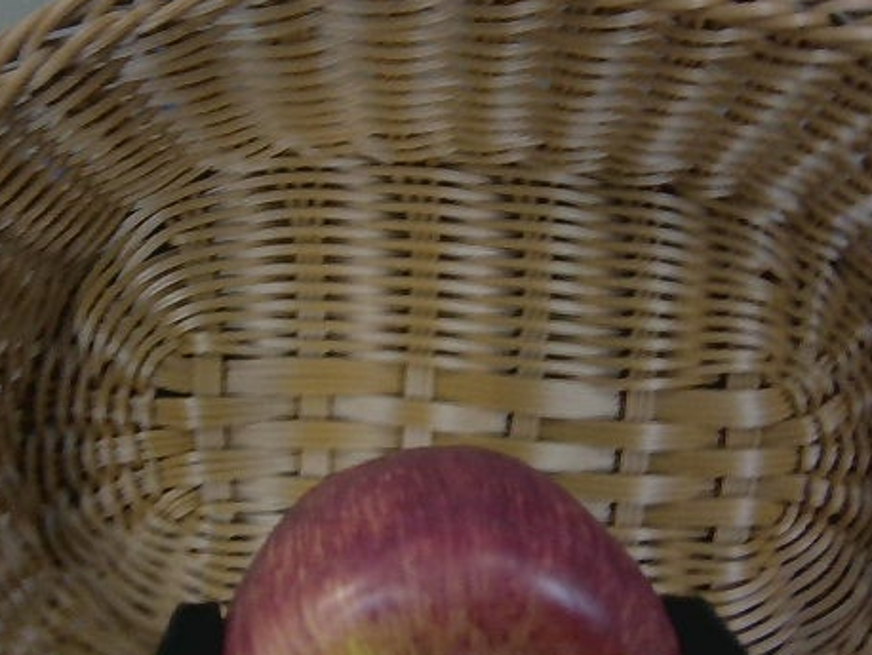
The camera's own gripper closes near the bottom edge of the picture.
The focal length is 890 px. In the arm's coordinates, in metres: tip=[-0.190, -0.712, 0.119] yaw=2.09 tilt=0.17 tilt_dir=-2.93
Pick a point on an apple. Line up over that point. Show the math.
Apple: at (436, 615)
Spot straight below the gripper: (436, 634)
Error right in the picture: about -0.003 m
Error up in the picture: about 0.013 m
Picture right, in the arm's axes = (cos(yaw), sin(yaw)) = (cos(2.09), sin(2.09)) = (-0.496, 0.868)
Picture up, in the arm's axes = (-sin(yaw), cos(yaw)) = (-0.868, -0.496)
Move = error right * picture right + error up * picture up = -0.003 * (-0.496, 0.868) + 0.013 * (-0.868, -0.496) = (-0.010, -0.009) m
New position = tip + move = (-0.190, -0.712) + (-0.010, -0.009) = (-0.200, -0.721) m
Length of the move = sqrt((-0.010)^2 + (-0.009)^2) = 0.013 m
Lined up already (within 0.02 m)? 0.013 < 0.02, so yes
